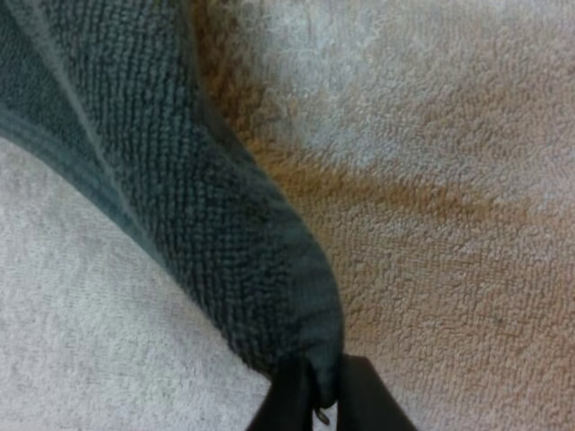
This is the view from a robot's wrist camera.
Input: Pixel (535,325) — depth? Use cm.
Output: 21.0 cm.
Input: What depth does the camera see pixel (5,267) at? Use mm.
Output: 214 mm.
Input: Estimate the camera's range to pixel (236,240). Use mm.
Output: 138 mm.
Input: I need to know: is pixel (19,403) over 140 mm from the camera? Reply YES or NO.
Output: YES.
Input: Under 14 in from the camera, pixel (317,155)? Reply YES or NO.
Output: YES.
